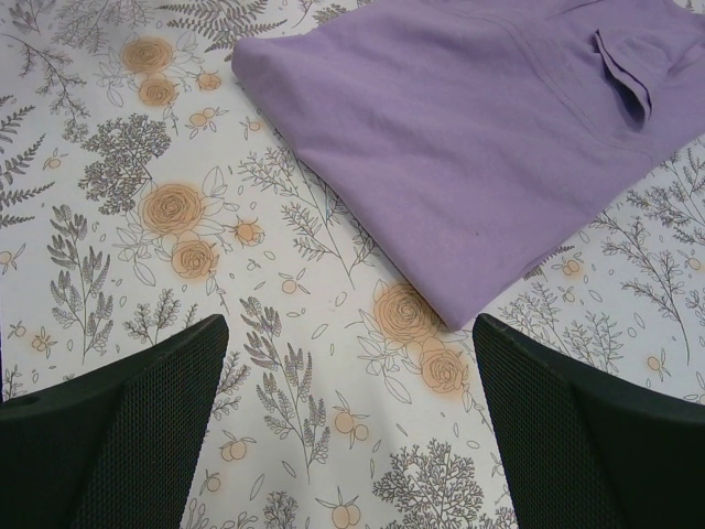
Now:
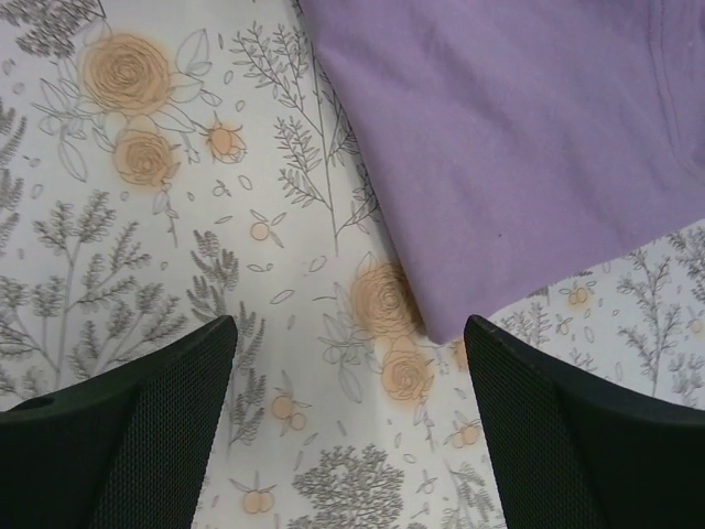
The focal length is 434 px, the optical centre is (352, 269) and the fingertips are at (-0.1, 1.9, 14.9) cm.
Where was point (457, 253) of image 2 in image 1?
[448, 256]
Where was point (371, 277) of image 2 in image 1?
[387, 297]
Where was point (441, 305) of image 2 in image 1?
[448, 297]
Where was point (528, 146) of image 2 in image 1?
[473, 165]
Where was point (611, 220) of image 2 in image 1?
[566, 197]
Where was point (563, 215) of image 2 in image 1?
[525, 206]
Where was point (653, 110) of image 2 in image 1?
[564, 114]
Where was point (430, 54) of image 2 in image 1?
[376, 129]
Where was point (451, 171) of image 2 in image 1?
[420, 199]
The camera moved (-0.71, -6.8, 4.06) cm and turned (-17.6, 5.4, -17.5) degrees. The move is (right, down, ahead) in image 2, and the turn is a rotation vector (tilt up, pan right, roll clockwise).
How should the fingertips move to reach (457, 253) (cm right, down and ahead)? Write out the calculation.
Same point in image 1: (448, 256)
Lens distortion: small
Corrected for the turn = (448, 256) rotated by (17.6, -5.4, 17.5) degrees = (430, 146)
Parallax in y = 146 - 253 = -107 px
Pixels from centre = 146 - 269 = -123 px
Depth = (focal length · move down - pixels from centre · move ahead) / parallax = (434 · (-6.8) - (-123) · 4.06) / (-107) = (-2951.2 - (-499.38)) / (-107) = -2451.82 / (-107) = 22.9 cm
Right of the camera = (x - centre x) · depth / focal length = (457 - 352) · 22.9 / 434 = 5.5 cm
Down from the camera = (y - centre y) · depth / focal length = (253 - 269) · 22.9 / 434 = -0.8 cm
From the fingertips = (right, down, depth) - fingertips = (5.5, -0.8, 22.9) - (-0.1, 1.9, 14.9) = (5.6, -2.7, 8.0) cm
Between the fingers? no
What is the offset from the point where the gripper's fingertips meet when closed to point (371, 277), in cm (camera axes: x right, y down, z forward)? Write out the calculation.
Same point in image 1: (387, 297)
Lens distortion: small
Corrected for the turn = (387, 297) rotated by (17.6, -5.4, 17.5) degrees = (357, 167)
Parallax in y = 167 - 277 = -110 px
Pixels from centre = 167 - 269 = -102 px
Depth = (focal length · move down - pixels from centre · move ahead) / parallax = (434 · (-6.8) - (-102) · 4.06) / (-110) = (-2951.2 - (-414.12)) / (-110) = -2537.08 / (-110) = 23.1 cm
Right of the camera = (x - centre x) · depth / focal length = (371 - 352) · 23.1 / 434 = 1.0 cm
Down from the camera = (y - centre y) · depth / focal length = (277 - 269) · 23.1 / 434 = 0.4 cm
From the fingertips = (right, down, depth) - fingertips = (1.0, 0.4, 23.1) - (-0.1, 1.9, 14.9) = (1.1, -1.5, 8.2) cm
Between the fingers? no
